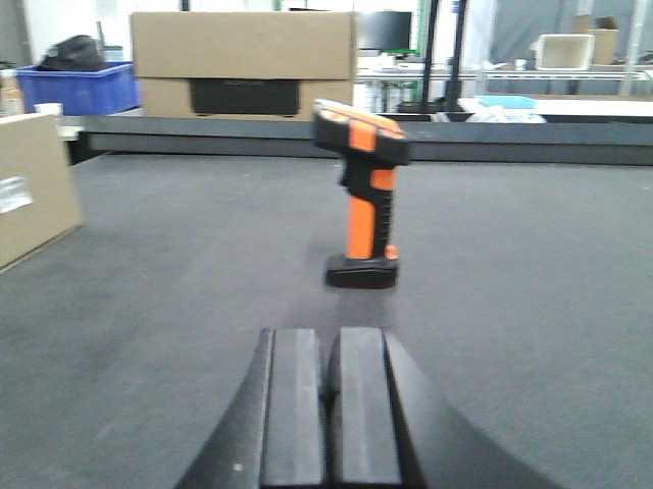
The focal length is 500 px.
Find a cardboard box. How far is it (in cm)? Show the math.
Position in the image: (228, 65)
Edge pixels: (135, 66), (354, 66)
Size in pixels = 354 - 135 = 219 px
True size ≈ 49.1 cm
Distance from the camera = focal length * true size / size in pixels = 500 * 49.1 / 219 = 112.1 cm
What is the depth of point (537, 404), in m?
0.356
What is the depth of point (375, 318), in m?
0.468
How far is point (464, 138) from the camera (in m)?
1.094
